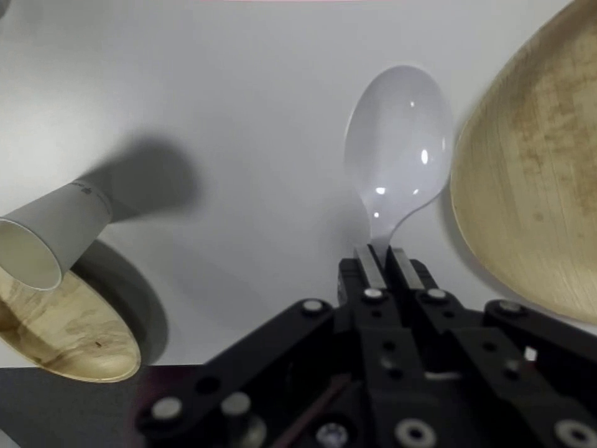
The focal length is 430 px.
**Which of the two, the point at (176, 27) or the spoon seen at (399, 135), is further from the camera?**
The more distant is the point at (176, 27).

**How far apart are the spoon seen at (399, 135) and the point at (176, 27) in real space, point to point?**
Roughly 220 millimeters.

**Which is nearer in depth, the point at (487, 188) or the point at (293, 230)?**
Closer: the point at (487, 188)

**Distance, the point at (377, 353) to the point at (487, 188)?**
Estimated: 244 millimeters.

**which of the point at (427, 254) and the point at (513, 191) does the camera see from farther away**
The point at (427, 254) is deeper.

**More than 60 millimeters between the camera and the point at (503, 341)?**
yes

**Length of the straight line joining the point at (513, 191) and the point at (503, 341)?**
roughly 235 millimeters

